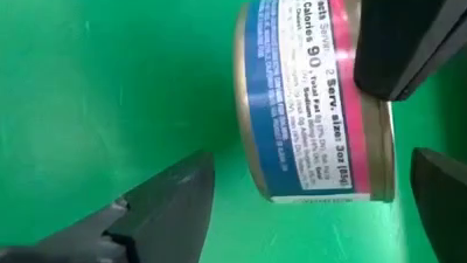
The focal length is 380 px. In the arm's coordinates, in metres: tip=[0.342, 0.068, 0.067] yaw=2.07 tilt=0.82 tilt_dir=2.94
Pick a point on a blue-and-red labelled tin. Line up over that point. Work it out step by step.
Blue-and-red labelled tin: pixel (315, 127)
Going straight down, the gripper lands at: (291, 166)
Offset right in the picture ≈ 0.003 m
Offset up in the picture ≈ 0.011 m
Picture right, in the arm's axes = (cos(yaw), sin(yaw)) = (cos(2.07), sin(2.07)) = (-0.479, 0.878)
Picture up, in the arm's axes = (-sin(yaw), cos(yaw)) = (-0.878, -0.479)
Move = offset right × picture right + offset up × picture up = 0.003 × (-0.479, 0.878) + 0.011 × (-0.878, -0.479) = (-0.011, -0.003) m
Goal = tip + move = (0.342, 0.068) + (-0.011, -0.003) = (0.331, 0.065) m
Length of the move = √((-0.011)² + (-0.003)²) = 0.011 m
Already lined up (within 0.02 m)? 0.011 < 0.02, so yes
